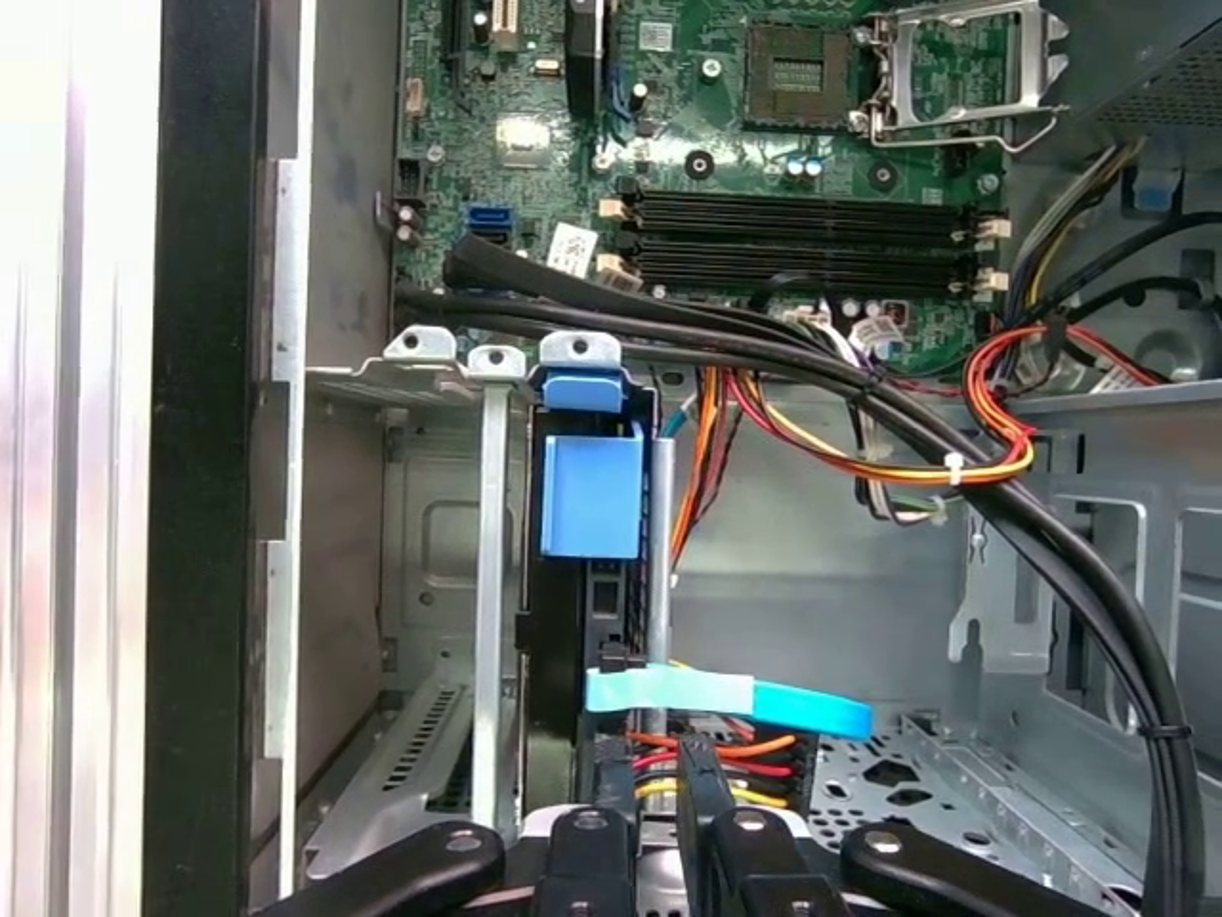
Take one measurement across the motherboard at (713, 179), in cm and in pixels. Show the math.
Real size ≈ 24.3 cm
Edges: (398, 168), (1003, 190)
Size in pixels = √((1003 - 398)² + (190 - 168)²) = 605 px
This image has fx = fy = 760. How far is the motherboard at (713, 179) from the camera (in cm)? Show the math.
Distance from the camera = focal length × real size / size in pixels = 760 × 24.3 / 605 = 30.5 cm
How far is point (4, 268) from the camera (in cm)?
31.2
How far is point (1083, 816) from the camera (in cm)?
24.6
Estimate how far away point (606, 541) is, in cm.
16.3
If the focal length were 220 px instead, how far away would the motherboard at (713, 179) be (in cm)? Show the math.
Distance from the camera = focal length × real size / size in pixels = 220 × 24.3 / 605 = 8.8 cm
